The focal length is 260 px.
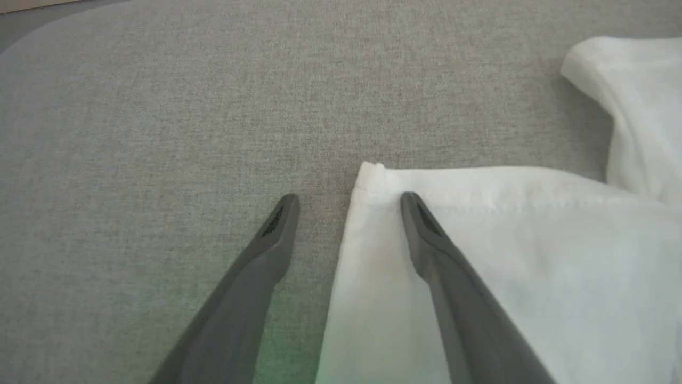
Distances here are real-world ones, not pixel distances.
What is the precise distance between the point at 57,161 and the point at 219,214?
0.098m

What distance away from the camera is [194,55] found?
13.4 cm

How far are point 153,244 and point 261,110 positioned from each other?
74 mm

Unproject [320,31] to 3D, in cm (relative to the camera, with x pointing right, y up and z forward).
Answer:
(-1.0, 7.7, 13.1)

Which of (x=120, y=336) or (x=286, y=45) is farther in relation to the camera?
(x=286, y=45)

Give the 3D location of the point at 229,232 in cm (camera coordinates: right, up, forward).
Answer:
(-4.4, -2.0, 10.5)

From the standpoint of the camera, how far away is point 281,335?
0.299 ft

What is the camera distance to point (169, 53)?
0.450ft

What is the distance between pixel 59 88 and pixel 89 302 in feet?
0.400

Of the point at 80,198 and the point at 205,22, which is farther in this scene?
the point at 205,22

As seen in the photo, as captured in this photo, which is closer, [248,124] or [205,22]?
[248,124]

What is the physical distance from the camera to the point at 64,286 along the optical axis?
0.353ft

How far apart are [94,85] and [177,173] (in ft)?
0.270

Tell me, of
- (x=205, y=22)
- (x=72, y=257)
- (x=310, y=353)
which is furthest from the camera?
(x=205, y=22)

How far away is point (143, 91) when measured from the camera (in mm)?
131

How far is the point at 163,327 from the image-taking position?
0.098m

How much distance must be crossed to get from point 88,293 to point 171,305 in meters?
0.041

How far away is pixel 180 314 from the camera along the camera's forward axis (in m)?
0.099

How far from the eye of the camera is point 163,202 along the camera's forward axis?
4.43 inches

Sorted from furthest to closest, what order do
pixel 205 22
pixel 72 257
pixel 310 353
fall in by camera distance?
pixel 205 22
pixel 72 257
pixel 310 353

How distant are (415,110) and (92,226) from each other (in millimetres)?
152

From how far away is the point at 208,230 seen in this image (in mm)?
107

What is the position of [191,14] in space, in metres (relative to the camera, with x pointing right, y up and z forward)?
(-0.084, 0.096, 0.144)
